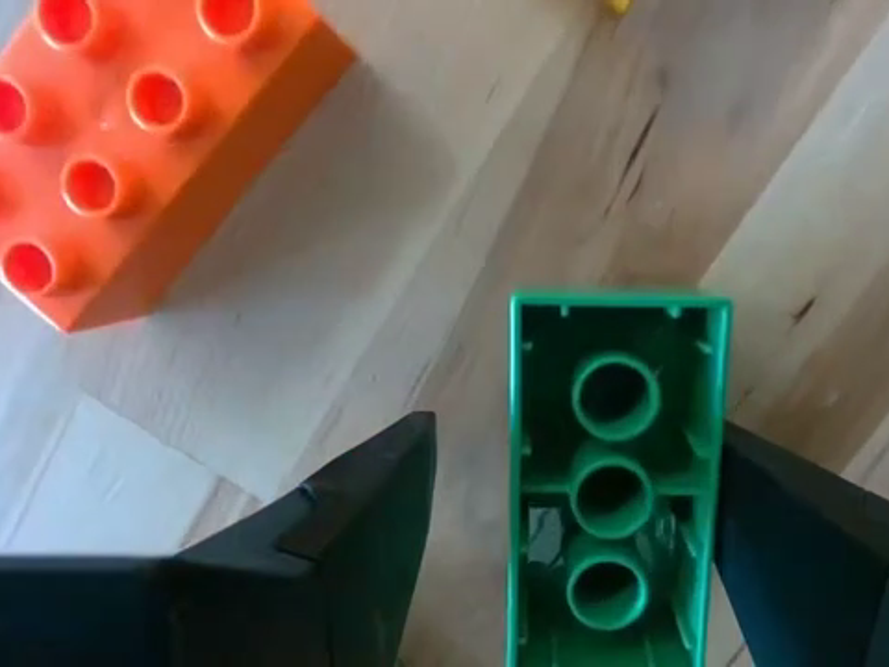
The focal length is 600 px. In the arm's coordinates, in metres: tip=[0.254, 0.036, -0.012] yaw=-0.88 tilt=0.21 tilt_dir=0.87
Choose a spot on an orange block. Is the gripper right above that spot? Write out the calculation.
Orange block: at (141, 99)
Where the gripper would land: (574, 443)
Offset right in the picture ≈ -0.061 m
Offset up in the picture ≈ 0.056 m
Picture right, in the arm's axes = (cos(yaw), sin(yaw)) = (cos(-0.88), sin(-0.88)) = (0.637, -0.771)
Picture up, in the arm's axes = (-sin(yaw), cos(yaw)) = (0.771, 0.637)
Move = offset right · picture right + offset up · picture up = -0.061 · (0.637, -0.771) + 0.056 · (0.771, 0.637) = (0.004, 0.083) m
Target = tip + move = (0.254, 0.036) + (0.004, 0.083) = (0.258, 0.119) m
Distance to move = √(0.004² + 0.083²) = 0.083 m
Lined up (within 0.02 m)? 0.083 ≥ 0.02, so no
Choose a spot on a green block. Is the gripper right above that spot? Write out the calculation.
Green block: at (619, 354)
Where the gripper would land: (574, 443)
Offset right in the picture ≈ 0.006 m
Offset up in the picture ≈ 0.020 m
Picture right, in the arm's axes = (cos(yaw), sin(yaw)) = (cos(-0.88), sin(-0.88)) = (0.637, -0.771)
Picture up, in the arm's axes = (-sin(yaw), cos(yaw)) = (0.771, 0.637)
Move = offset right · picture right + offset up · picture up = 0.006 · (0.637, -0.771) + 0.020 · (0.771, 0.637) = (0.019, 0.008) m
Target = tip + move = (0.254, 0.036) + (0.019, 0.008) = (0.273, 0.044) m
Distance to move = √(0.019² + 0.008²) = 0.021 m
Lined up (within 0.02 m)? 0.021 ≥ 0.02, so no
